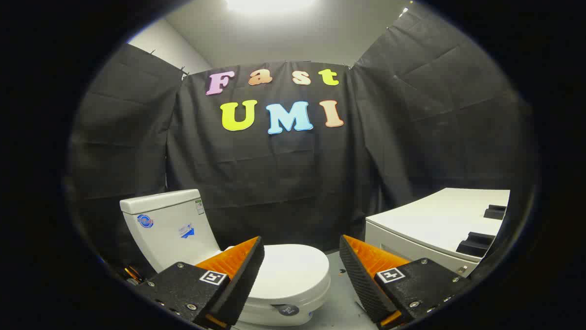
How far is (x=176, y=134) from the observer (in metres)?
1.05

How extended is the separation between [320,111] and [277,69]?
693 millimetres

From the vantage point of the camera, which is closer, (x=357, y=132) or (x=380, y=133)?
(x=380, y=133)

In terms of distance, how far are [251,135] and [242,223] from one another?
751mm

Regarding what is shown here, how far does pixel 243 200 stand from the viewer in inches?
42.83

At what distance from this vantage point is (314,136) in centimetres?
124.8

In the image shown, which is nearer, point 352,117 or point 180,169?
point 180,169

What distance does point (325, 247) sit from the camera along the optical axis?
3.751 feet

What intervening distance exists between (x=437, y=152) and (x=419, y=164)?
0.514 feet

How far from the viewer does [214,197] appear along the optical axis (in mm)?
1053

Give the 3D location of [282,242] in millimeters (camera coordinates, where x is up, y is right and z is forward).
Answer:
(-675, -91, 1091)

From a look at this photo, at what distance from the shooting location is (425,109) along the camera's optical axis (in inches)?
26.03

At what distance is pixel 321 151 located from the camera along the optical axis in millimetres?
1239

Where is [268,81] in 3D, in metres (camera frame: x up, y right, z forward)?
(0.890, -0.238, 1.286)

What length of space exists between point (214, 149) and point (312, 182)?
0.80m

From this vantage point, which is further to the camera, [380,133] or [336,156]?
[336,156]

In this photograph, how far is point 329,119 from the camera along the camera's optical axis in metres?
1.28

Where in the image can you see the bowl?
(280, 314)
